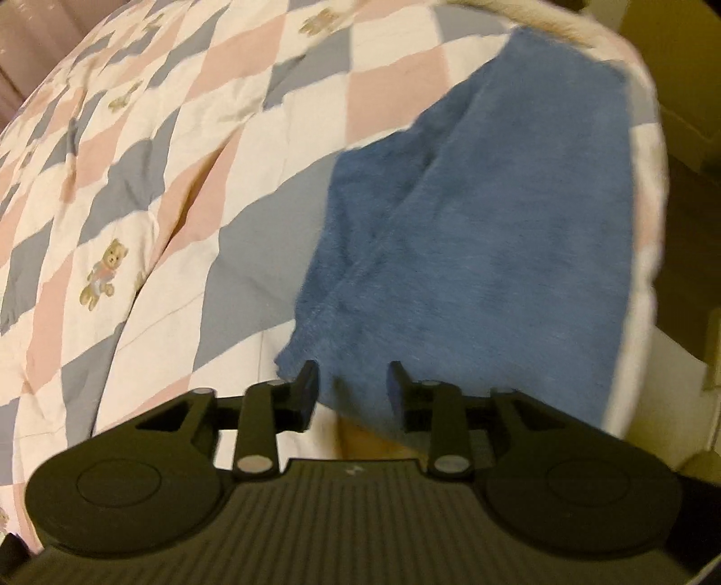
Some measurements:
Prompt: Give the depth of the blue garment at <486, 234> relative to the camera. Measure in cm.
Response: About 23 cm.

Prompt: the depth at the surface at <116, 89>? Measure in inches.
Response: It's roughly 16 in from the lens.

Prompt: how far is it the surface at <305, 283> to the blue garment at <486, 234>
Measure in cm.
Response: Looks like 13 cm.

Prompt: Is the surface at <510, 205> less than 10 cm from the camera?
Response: no

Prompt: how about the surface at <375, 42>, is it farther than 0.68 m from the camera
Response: no

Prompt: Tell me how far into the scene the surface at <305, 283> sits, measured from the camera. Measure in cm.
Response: About 22 cm from the camera.

